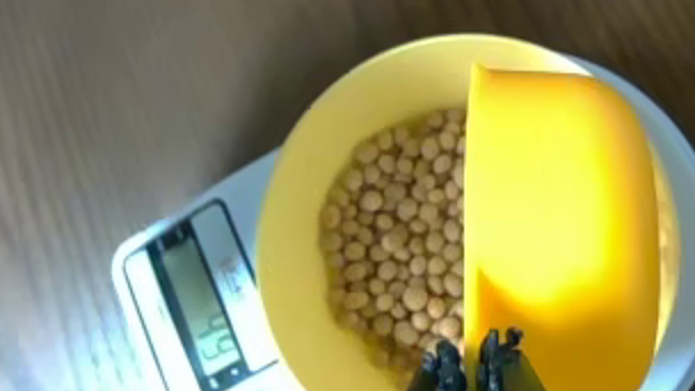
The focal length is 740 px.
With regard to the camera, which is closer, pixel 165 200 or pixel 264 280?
pixel 264 280

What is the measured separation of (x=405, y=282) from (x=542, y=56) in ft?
0.28

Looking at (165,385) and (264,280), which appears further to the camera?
(165,385)

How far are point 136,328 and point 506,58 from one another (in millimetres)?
190

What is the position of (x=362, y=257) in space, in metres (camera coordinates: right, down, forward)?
(0.006, 0.020, 0.244)

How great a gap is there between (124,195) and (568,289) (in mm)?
271

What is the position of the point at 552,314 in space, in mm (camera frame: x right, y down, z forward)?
(29, 17, 104)

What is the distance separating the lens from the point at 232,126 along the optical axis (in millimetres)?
329

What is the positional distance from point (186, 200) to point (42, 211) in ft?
0.24

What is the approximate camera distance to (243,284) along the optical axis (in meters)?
0.29

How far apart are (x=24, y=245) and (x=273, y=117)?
13.1 cm

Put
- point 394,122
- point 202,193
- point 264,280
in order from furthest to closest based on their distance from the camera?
point 202,193 → point 394,122 → point 264,280

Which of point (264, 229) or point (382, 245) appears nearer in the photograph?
point (264, 229)

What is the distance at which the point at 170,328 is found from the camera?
1.007 feet

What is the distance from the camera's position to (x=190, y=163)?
33.3cm

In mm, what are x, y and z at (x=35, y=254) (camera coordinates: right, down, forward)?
(-138, 26, 355)

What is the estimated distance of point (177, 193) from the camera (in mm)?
334

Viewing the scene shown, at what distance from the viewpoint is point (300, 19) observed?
32.4 cm

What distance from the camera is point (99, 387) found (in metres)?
0.34

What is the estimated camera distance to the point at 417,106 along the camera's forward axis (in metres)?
0.24

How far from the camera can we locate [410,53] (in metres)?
0.21

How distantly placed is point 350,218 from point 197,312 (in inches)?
3.49

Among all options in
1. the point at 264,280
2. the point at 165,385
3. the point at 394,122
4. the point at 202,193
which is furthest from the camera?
the point at 202,193
